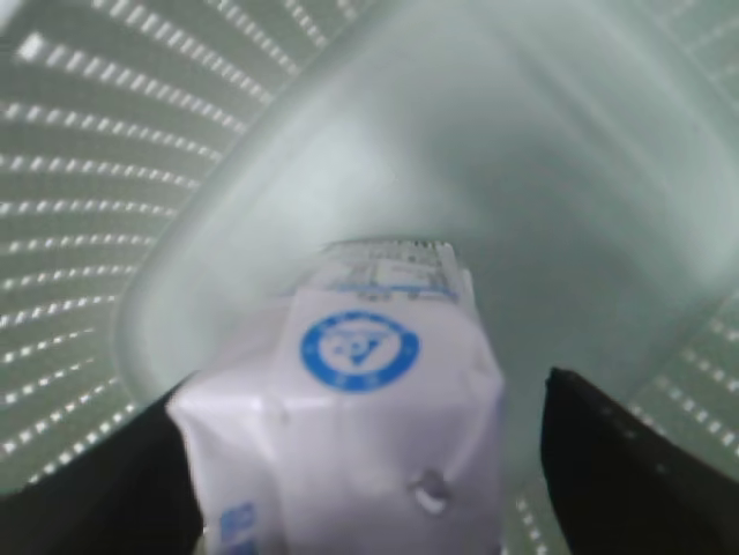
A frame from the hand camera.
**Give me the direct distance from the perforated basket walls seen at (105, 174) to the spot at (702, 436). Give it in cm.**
16.1

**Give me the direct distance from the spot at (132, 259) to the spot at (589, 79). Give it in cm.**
13.9

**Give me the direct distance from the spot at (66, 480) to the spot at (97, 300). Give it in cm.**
9.5

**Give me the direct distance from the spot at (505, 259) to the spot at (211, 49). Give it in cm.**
9.8

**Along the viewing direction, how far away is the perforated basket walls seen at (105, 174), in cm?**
12.6

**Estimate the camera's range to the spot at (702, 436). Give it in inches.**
5.9

